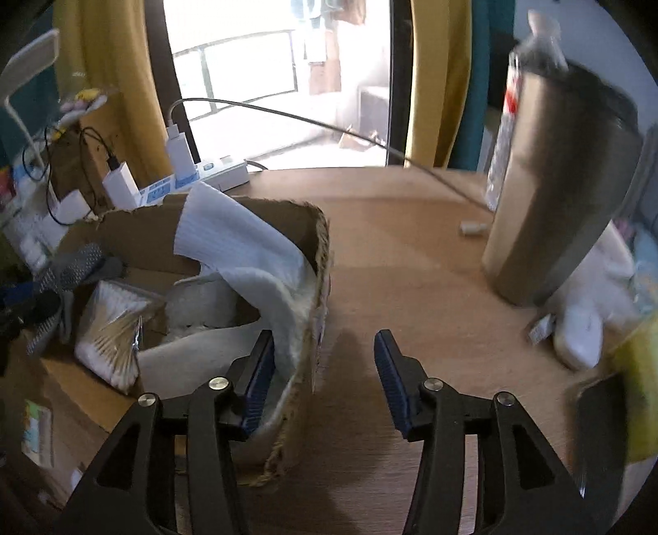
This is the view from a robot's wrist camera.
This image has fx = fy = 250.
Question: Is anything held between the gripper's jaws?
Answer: No, the jaws are open with nothing held between them.

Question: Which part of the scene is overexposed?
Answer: The area seen through the opening between the curtains is washed out by bright daylight.

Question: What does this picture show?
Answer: A pair of black gripper jaws faces a cluttered wooden table with an open cardboard box of odds and ends, a metallic tumbler, a plastic bottle and plugged-in chargers, in front of a bright opening between yellow curtains.

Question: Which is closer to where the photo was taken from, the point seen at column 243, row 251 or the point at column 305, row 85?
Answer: the point seen at column 243, row 251

